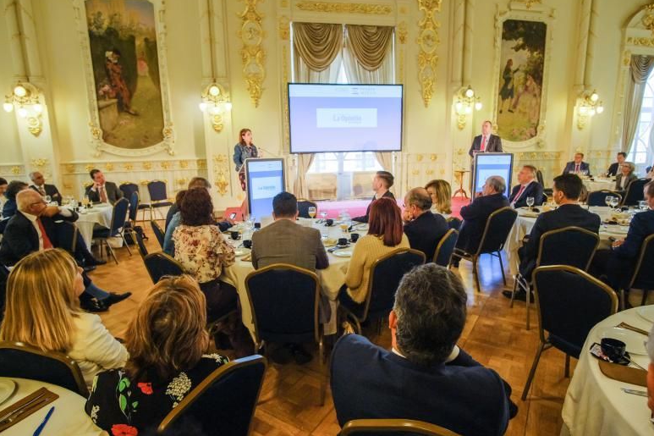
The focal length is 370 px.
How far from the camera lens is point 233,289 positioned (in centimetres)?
289

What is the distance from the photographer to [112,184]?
649 centimetres

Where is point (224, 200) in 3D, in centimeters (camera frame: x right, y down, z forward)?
(-229, -40, 829)

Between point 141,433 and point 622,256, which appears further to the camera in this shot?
point 622,256

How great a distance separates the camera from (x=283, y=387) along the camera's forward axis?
8.64 ft

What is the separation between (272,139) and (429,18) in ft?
14.9

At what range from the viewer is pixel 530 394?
8.26ft

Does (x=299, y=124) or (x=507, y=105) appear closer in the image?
(x=299, y=124)

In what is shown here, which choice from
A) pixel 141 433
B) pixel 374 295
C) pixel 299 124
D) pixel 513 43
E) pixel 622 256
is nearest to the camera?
pixel 141 433

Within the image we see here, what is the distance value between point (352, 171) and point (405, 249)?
6662 millimetres

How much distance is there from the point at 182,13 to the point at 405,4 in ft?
15.8

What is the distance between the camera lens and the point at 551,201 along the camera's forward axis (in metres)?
5.67

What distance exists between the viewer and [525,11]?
9094 millimetres

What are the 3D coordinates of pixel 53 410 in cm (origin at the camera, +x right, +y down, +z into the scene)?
(-95, 67, 129)

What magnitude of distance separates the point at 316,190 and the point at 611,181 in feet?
20.6

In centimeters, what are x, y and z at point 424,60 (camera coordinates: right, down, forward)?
(226, -365, 865)

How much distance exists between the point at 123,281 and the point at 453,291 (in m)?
4.63

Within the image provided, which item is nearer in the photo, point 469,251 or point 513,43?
point 469,251

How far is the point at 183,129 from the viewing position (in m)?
8.07

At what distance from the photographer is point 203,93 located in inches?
303

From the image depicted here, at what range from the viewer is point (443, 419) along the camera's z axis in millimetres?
1057

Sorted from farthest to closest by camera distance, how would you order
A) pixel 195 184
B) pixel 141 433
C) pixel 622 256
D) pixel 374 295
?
pixel 195 184, pixel 622 256, pixel 374 295, pixel 141 433

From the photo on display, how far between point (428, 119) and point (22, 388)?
893cm
